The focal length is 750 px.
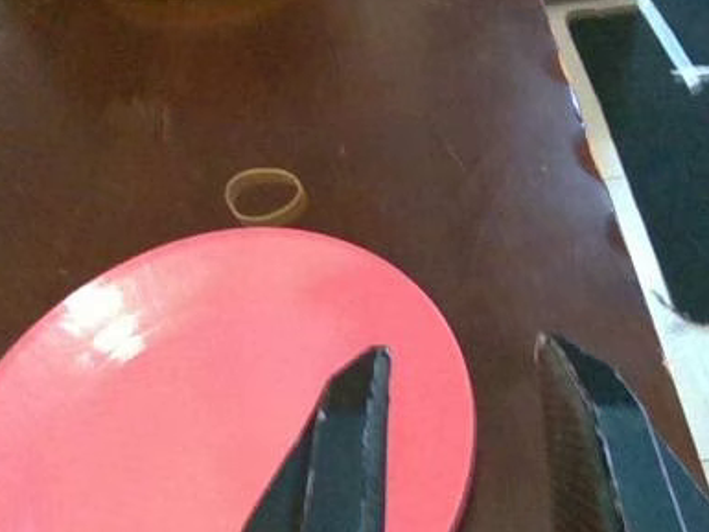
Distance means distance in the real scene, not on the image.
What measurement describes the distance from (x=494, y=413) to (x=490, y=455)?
0.062ft

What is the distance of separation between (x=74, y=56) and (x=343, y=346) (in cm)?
34.5

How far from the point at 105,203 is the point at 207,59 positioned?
13.7 cm

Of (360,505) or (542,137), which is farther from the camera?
(542,137)

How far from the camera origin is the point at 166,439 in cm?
31.4

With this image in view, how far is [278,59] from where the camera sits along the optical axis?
49.4cm

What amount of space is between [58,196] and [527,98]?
274mm

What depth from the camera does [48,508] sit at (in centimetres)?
29.8

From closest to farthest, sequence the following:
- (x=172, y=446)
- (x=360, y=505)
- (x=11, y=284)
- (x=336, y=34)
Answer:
(x=360, y=505)
(x=172, y=446)
(x=11, y=284)
(x=336, y=34)

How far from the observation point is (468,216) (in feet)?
1.218

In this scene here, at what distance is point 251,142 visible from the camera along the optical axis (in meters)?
0.439

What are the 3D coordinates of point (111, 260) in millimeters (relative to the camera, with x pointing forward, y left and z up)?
(394, 124, 3)

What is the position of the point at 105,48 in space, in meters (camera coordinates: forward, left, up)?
(0.540, 0.174, 0.153)

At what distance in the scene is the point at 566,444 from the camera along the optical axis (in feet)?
0.269

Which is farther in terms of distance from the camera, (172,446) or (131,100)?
(131,100)

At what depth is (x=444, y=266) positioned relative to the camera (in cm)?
35.2

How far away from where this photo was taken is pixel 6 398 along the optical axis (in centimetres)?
32.5

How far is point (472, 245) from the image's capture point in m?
0.357

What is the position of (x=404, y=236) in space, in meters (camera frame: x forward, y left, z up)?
(0.369, -0.025, 0.014)

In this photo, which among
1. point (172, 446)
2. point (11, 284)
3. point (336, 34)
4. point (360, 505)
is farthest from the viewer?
point (336, 34)

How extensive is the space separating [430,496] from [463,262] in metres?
0.125

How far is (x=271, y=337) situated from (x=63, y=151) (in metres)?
0.219

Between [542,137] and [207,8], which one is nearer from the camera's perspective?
[542,137]
